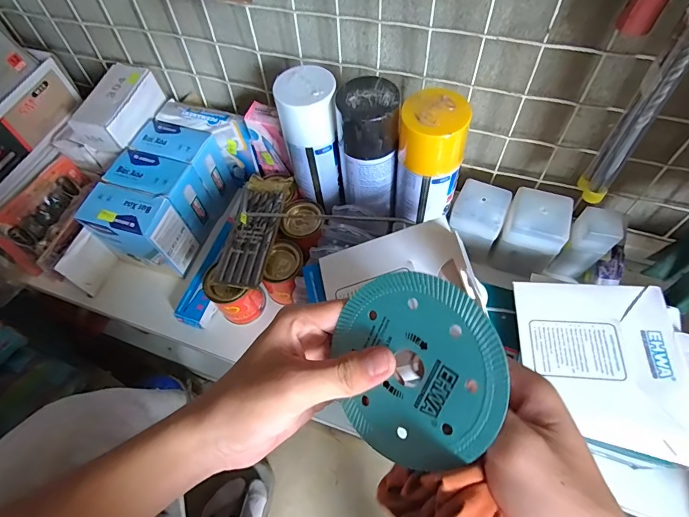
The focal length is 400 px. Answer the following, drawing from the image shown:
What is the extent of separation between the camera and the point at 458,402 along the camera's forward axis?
0.198 meters

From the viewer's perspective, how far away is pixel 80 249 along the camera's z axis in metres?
0.472

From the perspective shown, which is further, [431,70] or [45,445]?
[431,70]

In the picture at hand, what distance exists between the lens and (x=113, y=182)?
46.9cm

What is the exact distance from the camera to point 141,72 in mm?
530

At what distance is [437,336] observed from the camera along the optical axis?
20.7cm

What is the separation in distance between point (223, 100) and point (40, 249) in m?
0.313

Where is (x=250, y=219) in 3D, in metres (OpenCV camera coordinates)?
(-0.112, -0.047, 0.473)

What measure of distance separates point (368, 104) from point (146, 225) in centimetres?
27.3

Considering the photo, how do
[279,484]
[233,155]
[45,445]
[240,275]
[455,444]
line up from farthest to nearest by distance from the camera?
[279,484]
[233,155]
[240,275]
[45,445]
[455,444]

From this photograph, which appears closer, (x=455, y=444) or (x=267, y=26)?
(x=455, y=444)

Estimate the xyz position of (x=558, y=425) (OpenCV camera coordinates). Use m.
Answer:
(0.105, 0.082, 0.196)

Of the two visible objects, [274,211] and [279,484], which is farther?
[279,484]

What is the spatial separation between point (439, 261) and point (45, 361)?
0.554 m

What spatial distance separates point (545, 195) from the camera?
437mm

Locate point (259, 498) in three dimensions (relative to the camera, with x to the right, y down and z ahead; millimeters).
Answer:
(-143, 405, 676)

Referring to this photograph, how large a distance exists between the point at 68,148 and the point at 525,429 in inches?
24.00

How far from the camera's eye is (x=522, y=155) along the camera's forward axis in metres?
0.477

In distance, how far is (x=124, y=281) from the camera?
55.7 centimetres

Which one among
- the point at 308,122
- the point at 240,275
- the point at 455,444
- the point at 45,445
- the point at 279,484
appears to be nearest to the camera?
the point at 455,444

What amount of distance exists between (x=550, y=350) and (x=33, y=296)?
2.408 feet

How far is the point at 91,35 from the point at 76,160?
0.576ft

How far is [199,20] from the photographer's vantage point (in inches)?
19.07
